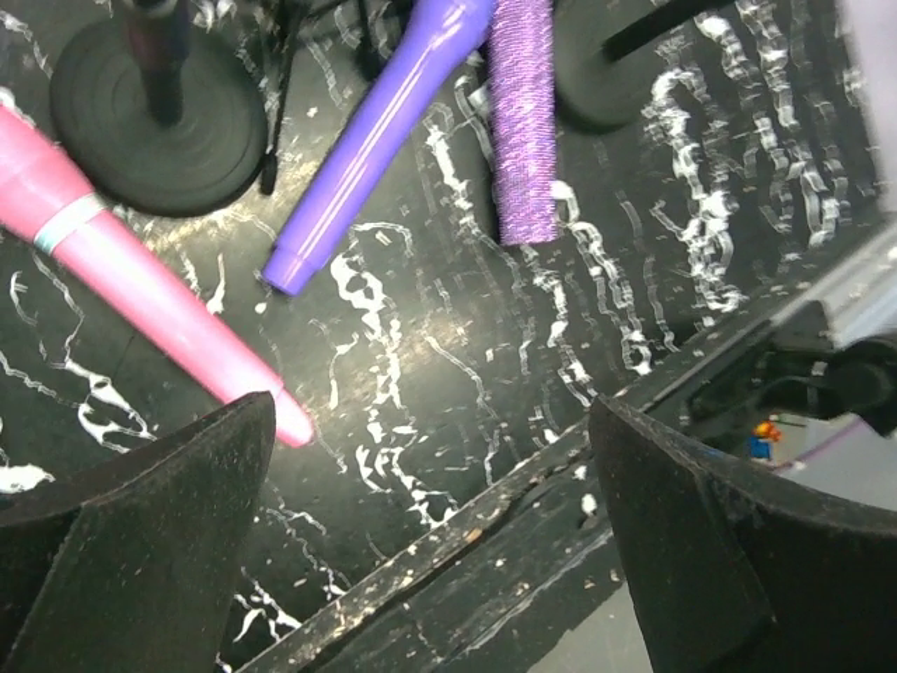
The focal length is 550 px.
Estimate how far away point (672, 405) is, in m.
0.48
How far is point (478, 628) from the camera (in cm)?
42.0
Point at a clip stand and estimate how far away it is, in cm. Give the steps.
Location: (163, 126)
Endpoints: (88, 175), (231, 51)
Size in the image = sqrt((231 - 88)^2 + (175 - 51)^2) = 189 px
Real size: about 10.6 cm
Depth = focal length * real size / size in the image = 550 * 10.6 / 189 = 30.8 cm
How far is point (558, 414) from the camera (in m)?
0.43
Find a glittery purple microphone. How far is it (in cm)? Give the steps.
Location: (522, 63)
Endpoints: (492, 123), (552, 121)
Size in the image = sqrt((552 - 492)^2 + (123 - 121)^2) = 60 px
Real size: about 4.1 cm
Depth = focal length * real size / size in the image = 550 * 4.1 / 60 = 37.6 cm
